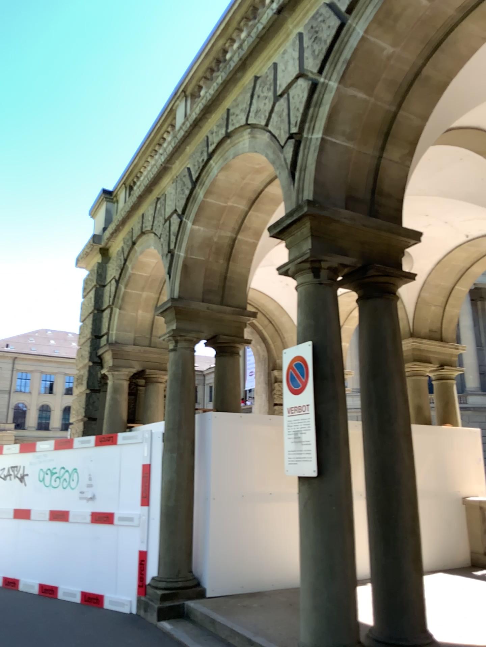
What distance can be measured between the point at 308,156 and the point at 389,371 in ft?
6.40

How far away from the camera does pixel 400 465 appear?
427 cm

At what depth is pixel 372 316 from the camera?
4688mm

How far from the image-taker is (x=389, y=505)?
4.22m

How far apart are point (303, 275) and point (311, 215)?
508mm

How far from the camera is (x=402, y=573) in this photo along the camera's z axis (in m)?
4.08

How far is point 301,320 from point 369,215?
4.09 ft

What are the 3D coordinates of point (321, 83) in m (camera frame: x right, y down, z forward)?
(0.65, -2.01, 4.53)

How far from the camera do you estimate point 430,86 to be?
4.72 metres

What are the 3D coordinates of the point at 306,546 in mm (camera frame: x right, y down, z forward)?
(452, 1630, 3900)

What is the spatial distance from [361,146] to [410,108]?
0.57 m

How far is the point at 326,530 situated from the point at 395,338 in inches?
67.3

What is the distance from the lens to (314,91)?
460cm

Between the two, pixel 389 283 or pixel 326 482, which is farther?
pixel 389 283

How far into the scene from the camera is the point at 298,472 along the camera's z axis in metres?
4.00

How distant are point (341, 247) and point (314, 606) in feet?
9.19

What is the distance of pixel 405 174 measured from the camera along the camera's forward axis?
16.3 feet

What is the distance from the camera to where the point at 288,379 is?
421 cm

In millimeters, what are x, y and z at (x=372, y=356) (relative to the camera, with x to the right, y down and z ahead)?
(1104, 299, 4629)
